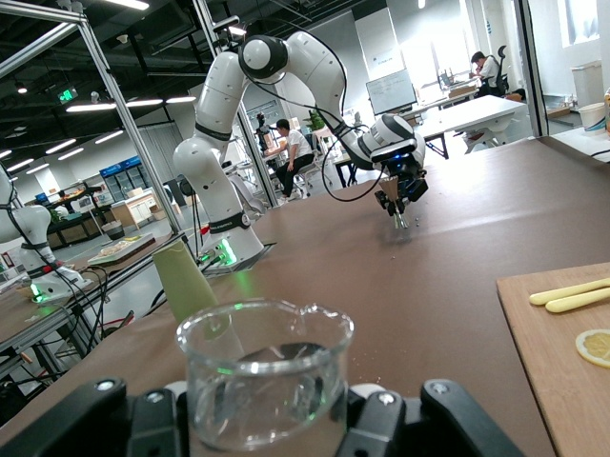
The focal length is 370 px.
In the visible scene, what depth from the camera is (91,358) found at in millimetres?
819

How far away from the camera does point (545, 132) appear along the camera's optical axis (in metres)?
1.362

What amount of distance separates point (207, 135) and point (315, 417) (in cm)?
103.7

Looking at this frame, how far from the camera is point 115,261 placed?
1.801 meters

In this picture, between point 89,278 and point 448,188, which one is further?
point 89,278

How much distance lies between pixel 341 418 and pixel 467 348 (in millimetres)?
431

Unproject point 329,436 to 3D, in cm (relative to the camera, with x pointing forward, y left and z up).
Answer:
(9.2, -0.5, -5.2)

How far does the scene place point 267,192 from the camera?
1.806 m

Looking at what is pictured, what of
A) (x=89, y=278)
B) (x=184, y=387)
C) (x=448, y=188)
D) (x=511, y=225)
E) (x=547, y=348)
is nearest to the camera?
(x=184, y=387)

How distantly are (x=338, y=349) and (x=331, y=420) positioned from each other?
21 millimetres

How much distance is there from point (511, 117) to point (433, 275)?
2154 millimetres

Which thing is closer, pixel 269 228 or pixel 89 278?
pixel 269 228

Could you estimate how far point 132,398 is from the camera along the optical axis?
10.9 centimetres

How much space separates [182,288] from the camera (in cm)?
55.4

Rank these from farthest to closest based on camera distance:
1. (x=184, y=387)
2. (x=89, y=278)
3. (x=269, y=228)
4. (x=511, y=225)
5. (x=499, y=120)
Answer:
1. (x=499, y=120)
2. (x=89, y=278)
3. (x=269, y=228)
4. (x=511, y=225)
5. (x=184, y=387)

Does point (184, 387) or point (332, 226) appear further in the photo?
point (332, 226)

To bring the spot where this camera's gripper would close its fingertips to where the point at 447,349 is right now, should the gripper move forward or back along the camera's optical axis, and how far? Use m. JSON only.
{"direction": "forward", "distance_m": 0.326}

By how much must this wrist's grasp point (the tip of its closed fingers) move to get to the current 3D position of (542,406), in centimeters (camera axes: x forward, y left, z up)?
(18.8, -23.7, -11.0)

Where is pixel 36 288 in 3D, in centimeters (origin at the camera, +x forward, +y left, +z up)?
(151.2, 112.2, -24.4)

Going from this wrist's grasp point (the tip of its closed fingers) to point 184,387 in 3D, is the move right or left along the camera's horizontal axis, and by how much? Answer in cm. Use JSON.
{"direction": "left", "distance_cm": 2.8}

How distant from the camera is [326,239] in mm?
1089

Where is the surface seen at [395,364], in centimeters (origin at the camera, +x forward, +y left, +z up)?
(49.8, -11.8, -18.2)

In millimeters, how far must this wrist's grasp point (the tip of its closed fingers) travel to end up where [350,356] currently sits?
408

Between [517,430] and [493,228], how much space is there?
1.688 feet

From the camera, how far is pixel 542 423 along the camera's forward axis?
0.352m

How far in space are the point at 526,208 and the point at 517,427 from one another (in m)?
0.604

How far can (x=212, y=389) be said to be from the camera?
104mm
